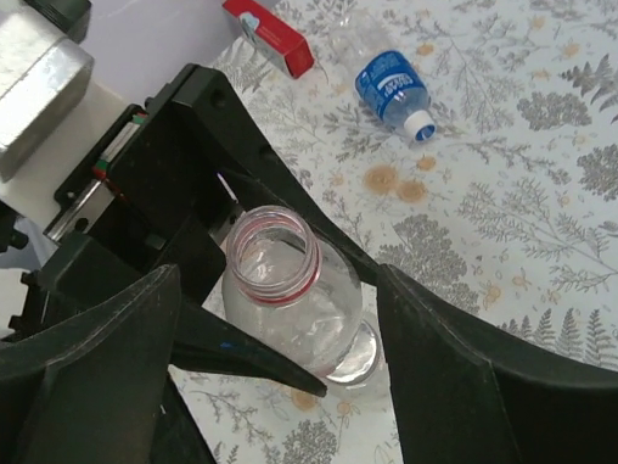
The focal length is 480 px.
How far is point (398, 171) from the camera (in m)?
0.559
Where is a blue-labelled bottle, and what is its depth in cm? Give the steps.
Pixel: (387, 83)
Edges: (360, 96), (408, 61)
Size in pixels = sqrt((408 - 360)**2 + (96 - 61)**2) = 59 px
Physical size ~ 6.7 cm
Depth = focal length * physical size / size in pixels = 480 * 6.7 / 59 = 54.5 cm
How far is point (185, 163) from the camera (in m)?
0.205
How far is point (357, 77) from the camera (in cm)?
58.9
